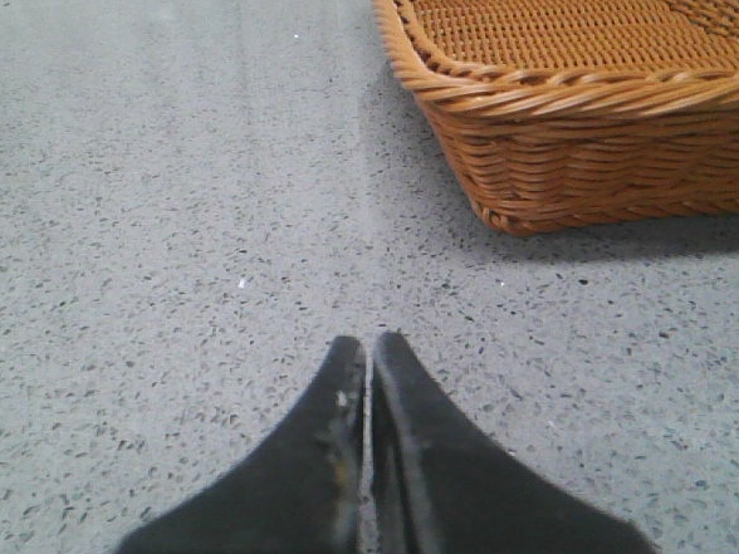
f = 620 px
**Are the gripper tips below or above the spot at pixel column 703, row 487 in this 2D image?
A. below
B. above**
B. above

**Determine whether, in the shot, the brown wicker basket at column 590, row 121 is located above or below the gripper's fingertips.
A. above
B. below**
A. above

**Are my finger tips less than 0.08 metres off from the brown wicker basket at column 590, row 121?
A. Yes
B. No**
B. No

